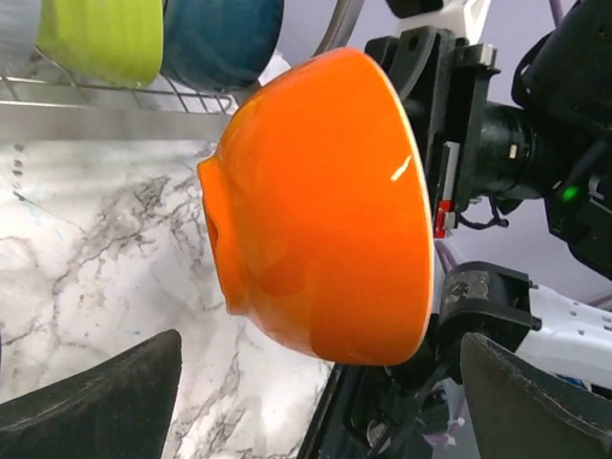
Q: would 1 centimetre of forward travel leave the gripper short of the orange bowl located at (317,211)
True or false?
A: True
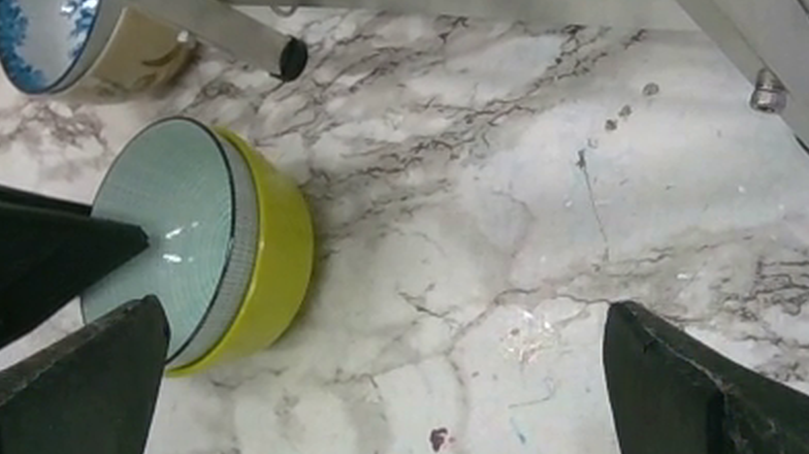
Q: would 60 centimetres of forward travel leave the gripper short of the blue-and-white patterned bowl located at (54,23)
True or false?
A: False
